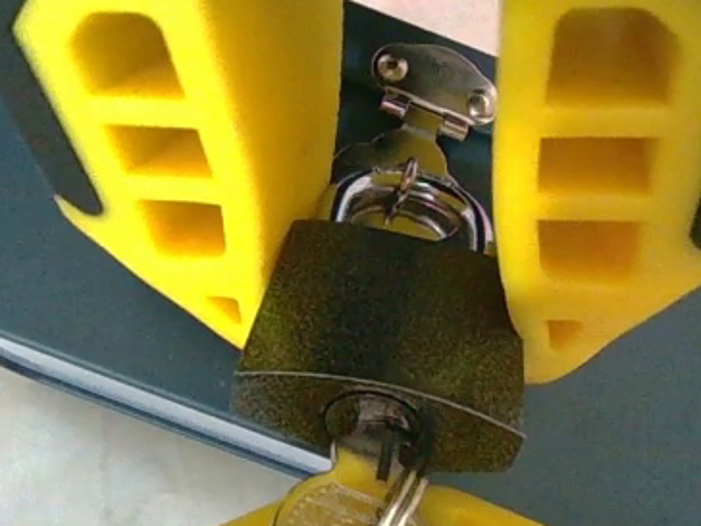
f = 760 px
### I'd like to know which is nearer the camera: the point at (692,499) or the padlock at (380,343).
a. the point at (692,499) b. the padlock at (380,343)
b. the padlock at (380,343)

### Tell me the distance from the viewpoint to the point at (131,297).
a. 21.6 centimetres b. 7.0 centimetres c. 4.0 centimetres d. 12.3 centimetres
d. 12.3 centimetres

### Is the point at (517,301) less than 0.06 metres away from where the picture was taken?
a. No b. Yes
a. No

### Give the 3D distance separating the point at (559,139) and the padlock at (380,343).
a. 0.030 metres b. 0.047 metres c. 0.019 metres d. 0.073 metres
a. 0.030 metres

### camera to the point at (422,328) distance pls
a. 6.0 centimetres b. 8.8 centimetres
b. 8.8 centimetres

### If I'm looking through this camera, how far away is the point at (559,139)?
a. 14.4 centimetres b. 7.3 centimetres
b. 7.3 centimetres

